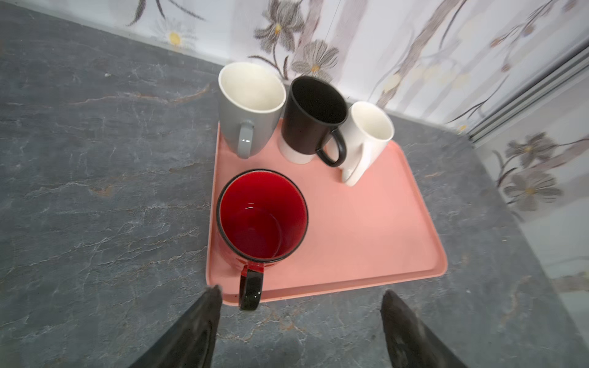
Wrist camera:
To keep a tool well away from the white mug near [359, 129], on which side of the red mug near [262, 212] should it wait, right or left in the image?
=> left
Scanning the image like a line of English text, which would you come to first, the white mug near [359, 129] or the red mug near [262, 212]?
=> the red mug
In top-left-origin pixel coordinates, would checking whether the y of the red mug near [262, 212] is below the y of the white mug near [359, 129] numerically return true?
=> no
